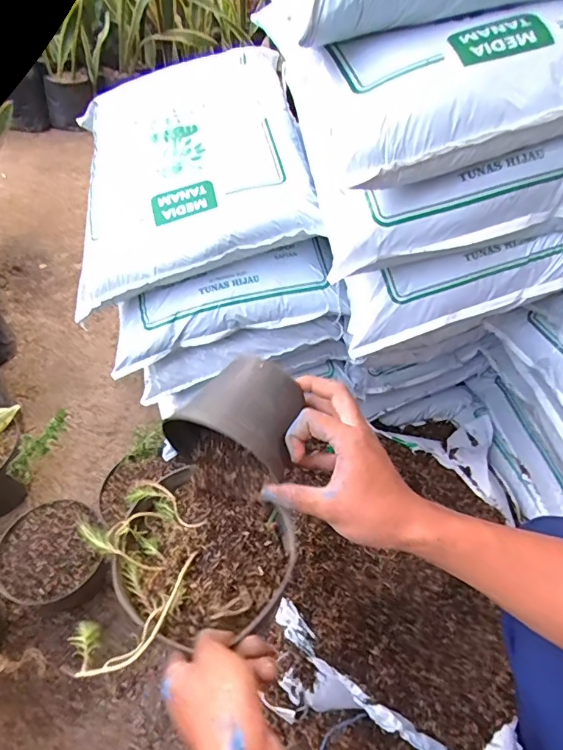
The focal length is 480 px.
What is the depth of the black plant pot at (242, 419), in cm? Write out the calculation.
Edge pixels: (162, 430), (290, 457)
True size ≈ 12.3 cm
Apparent size = √((290 - 162)² + (457 - 430)²) = 131 px
Distance from the camera = focal length × true size / apparent size = 480 × 12.3 / 131 = 45.1 cm
